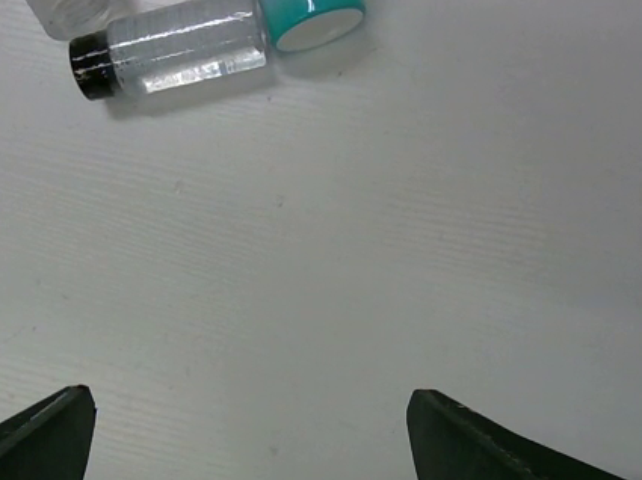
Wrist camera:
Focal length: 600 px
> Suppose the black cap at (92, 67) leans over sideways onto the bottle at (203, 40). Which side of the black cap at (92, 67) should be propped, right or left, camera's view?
right
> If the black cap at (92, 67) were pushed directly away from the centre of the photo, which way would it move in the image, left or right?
left
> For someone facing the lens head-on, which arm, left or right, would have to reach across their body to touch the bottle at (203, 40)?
left
